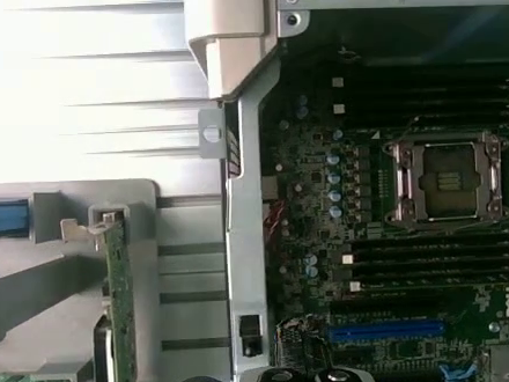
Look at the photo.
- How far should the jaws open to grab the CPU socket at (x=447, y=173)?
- About 0.084 meters.
